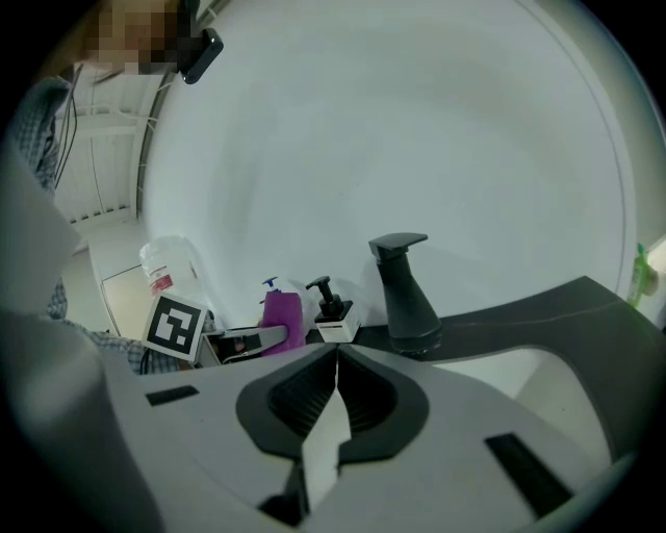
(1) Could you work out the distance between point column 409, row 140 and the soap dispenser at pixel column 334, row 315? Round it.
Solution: My estimate is 34 centimeters.
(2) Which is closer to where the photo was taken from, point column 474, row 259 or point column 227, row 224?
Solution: Closer: point column 474, row 259
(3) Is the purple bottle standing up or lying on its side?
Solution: The purple bottle is standing upright.
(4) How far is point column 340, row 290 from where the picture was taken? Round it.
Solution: The camera is 34 centimeters from point column 340, row 290.
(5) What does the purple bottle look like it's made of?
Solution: It looks like it's made of plastic.
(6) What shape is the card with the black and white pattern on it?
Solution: The patterned card is square.
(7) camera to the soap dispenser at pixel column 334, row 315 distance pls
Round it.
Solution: It's about 31 centimeters away.
